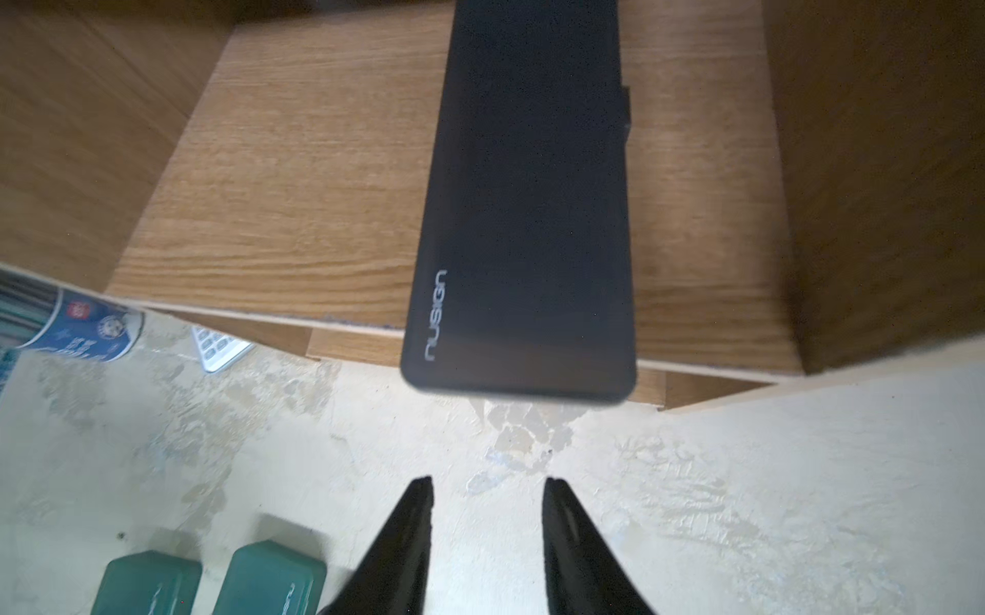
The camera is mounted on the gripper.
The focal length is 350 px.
* **move to the green case seen at 275,579 in tool frame:** left by 6in, down by 8in, forward by 3in
* **camera-to-outer black case seen at 521,295 distance:** 4in
